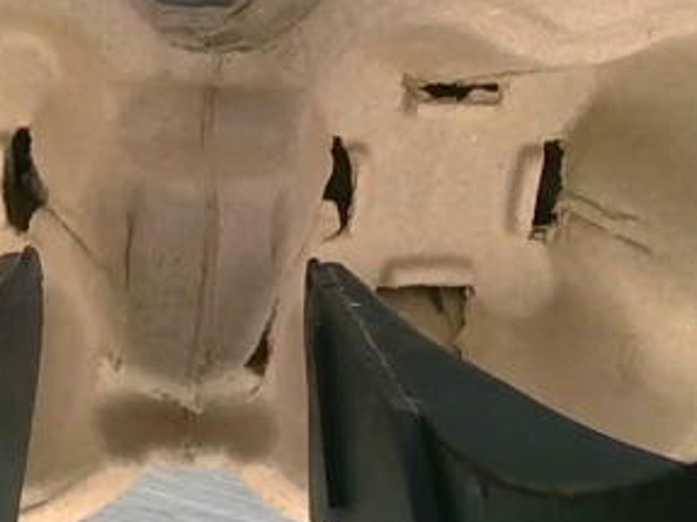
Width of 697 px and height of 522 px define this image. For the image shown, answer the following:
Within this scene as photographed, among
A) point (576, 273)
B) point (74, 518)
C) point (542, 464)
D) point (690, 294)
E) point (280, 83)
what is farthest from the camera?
point (576, 273)

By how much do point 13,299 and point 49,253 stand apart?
0.175ft

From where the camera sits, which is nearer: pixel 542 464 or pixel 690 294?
pixel 542 464

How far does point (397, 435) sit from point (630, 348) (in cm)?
12.2

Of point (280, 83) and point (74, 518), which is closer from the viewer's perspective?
point (280, 83)

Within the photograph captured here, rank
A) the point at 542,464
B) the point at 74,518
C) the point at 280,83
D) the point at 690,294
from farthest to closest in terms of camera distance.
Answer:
the point at 690,294, the point at 74,518, the point at 280,83, the point at 542,464

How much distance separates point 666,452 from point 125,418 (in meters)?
0.101

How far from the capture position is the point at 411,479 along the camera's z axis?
0.084 meters

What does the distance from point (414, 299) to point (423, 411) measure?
0.117m

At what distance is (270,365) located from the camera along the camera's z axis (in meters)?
0.162

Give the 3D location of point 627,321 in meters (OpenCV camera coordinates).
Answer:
(0.054, 0.011, 0.199)

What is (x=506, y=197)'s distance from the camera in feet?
0.667

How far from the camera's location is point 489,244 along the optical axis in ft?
0.678

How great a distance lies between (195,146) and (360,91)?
0.052m

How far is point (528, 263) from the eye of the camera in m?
0.211

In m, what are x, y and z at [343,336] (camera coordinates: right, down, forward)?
(-0.001, 0.009, 0.117)

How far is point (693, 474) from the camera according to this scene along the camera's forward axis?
45 millimetres

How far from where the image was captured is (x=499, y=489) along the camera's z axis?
64 mm

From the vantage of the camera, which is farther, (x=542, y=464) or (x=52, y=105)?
(x=52, y=105)

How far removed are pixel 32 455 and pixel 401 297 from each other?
8.4 centimetres

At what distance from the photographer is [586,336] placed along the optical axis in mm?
206

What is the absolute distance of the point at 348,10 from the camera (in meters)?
0.137

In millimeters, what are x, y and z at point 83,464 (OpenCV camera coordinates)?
(-44, 34, 158)
